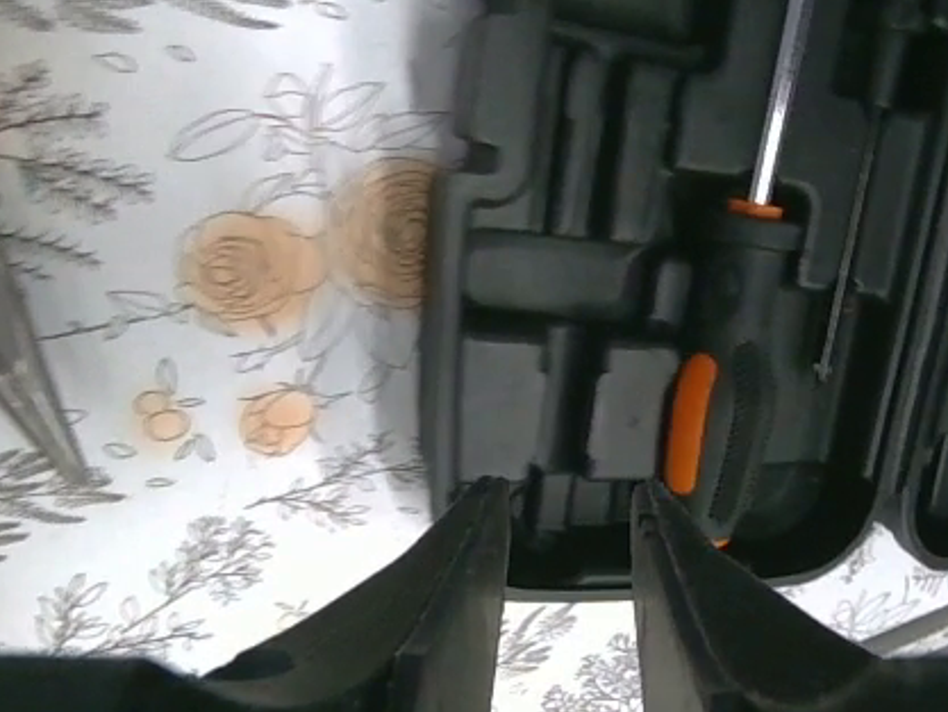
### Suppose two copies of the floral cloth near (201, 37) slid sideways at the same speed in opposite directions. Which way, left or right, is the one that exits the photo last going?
right

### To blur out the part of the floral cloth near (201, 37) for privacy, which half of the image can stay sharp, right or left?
right

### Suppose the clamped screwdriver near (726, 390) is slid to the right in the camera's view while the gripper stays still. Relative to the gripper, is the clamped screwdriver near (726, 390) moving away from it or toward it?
away from it

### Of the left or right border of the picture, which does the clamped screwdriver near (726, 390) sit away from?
left

